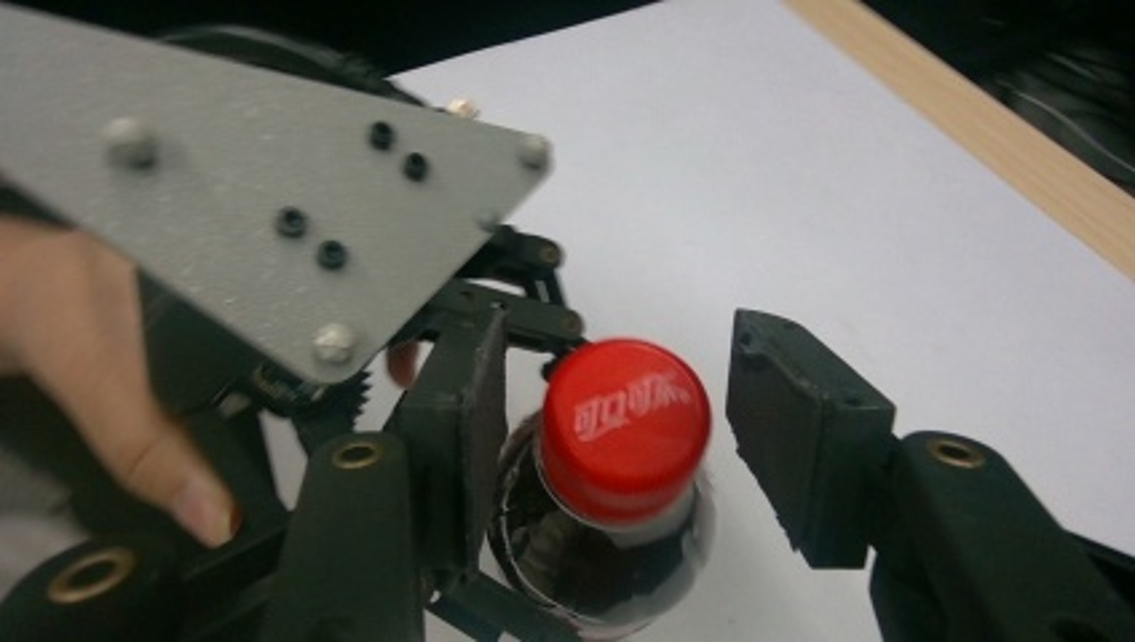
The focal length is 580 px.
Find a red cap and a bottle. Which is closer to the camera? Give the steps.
Red cap: pixel (625, 437), depth ≈ 8.7 cm
Bottle: pixel (611, 555), depth ≈ 12.8 cm
Depths: 8.7 < 12.8
Closer: red cap
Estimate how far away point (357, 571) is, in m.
0.062
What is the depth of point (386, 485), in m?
0.075
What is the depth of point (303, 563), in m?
0.063
